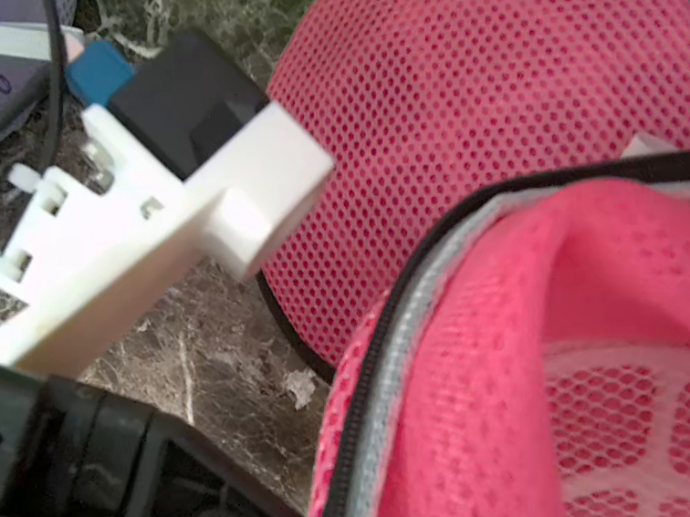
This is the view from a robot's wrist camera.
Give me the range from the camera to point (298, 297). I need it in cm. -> Close to 23.5 cm.
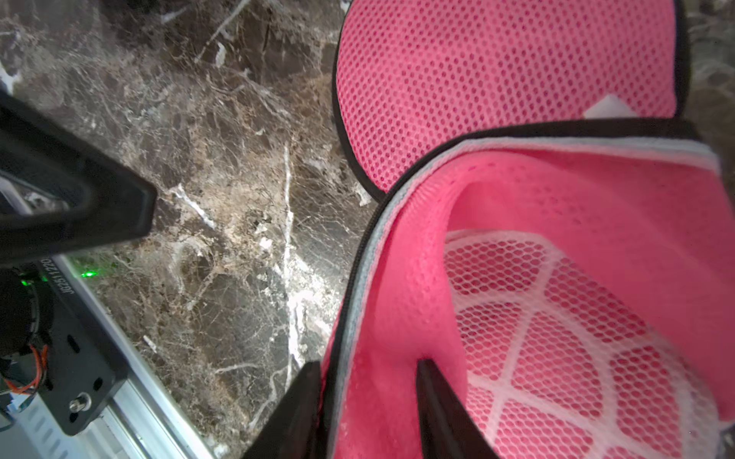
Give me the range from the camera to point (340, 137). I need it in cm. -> Close to 15.7 cm.
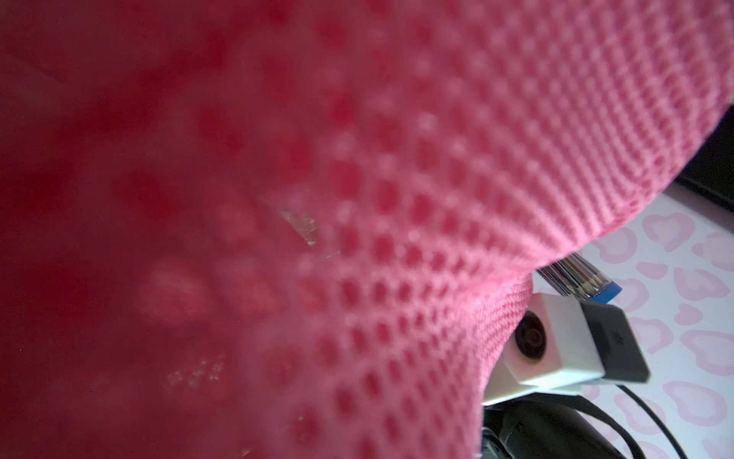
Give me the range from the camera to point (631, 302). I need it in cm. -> Close to 51.1 cm.
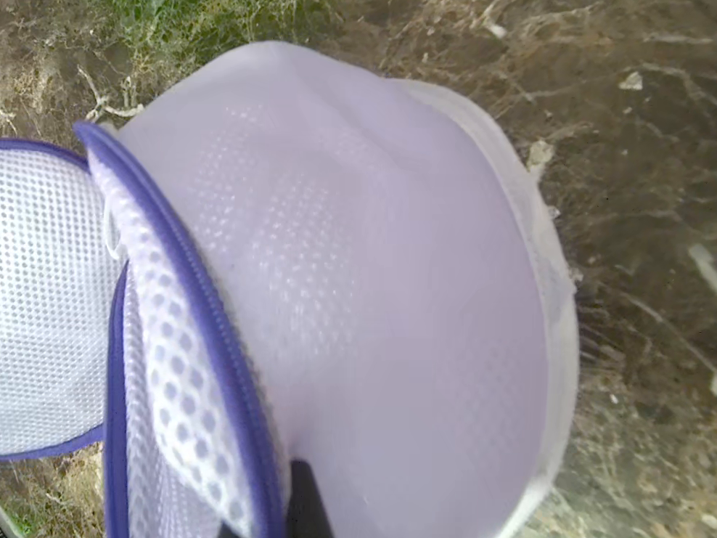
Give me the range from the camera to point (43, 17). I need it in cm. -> Close to 35.5 cm.
